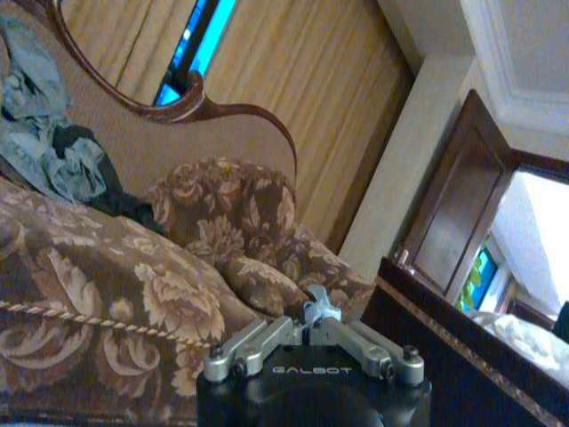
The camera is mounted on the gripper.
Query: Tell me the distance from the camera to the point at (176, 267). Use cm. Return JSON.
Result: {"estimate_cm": 96.8}
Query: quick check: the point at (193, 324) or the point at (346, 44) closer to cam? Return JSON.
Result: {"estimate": "point at (193, 324)"}
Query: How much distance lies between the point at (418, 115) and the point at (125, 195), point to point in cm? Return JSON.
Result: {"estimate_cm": 236.2}
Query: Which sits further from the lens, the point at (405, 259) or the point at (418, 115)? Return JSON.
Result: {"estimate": "point at (418, 115)"}
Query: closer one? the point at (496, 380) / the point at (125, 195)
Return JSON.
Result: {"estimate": "point at (496, 380)"}
